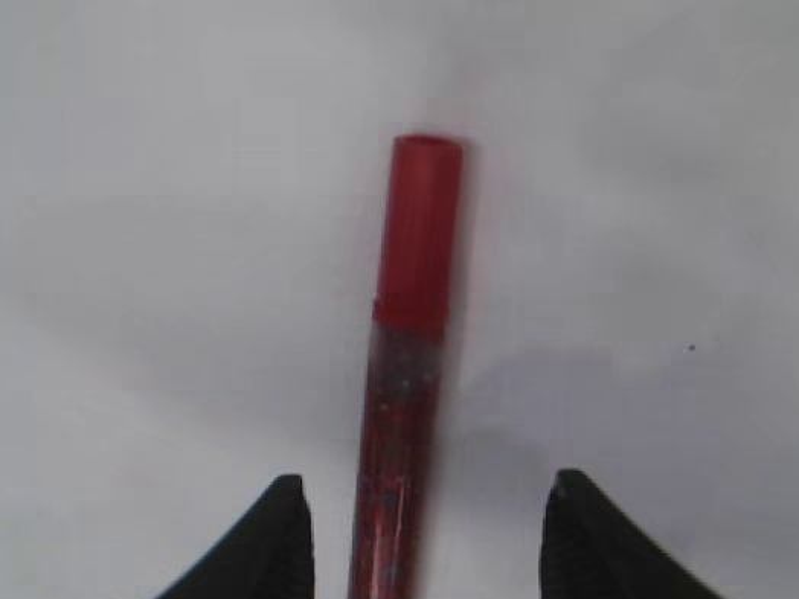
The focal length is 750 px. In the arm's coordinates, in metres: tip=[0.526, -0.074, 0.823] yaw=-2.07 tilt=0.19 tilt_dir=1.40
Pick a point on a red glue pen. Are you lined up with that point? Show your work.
Red glue pen: at (424, 179)
Spot straight below the gripper: (443, 416)
Offset right in the image ~ -0.004 m
Offset up in the image ~ 0.045 m
Image right, in the arm's axes = (cos(yaw), sin(yaw)) = (cos(-2.07), sin(-2.07)) = (-0.479, -0.878)
Image up, in the arm's axes = (-sin(yaw), cos(yaw)) = (0.878, -0.479)
Move = offset right * image right + offset up * image up = -0.004 * (-0.479, -0.878) + 0.045 * (0.878, -0.479) = (0.041, -0.018) m
Goal = tip + move = (0.526, -0.074) + (0.041, -0.018) = (0.567, -0.092) m
Length of the move = sqrt(0.041**2 + (-0.018)**2) = 0.045 m
Lined up (within 0.02 m)? 0.045 >= 0.02, so no
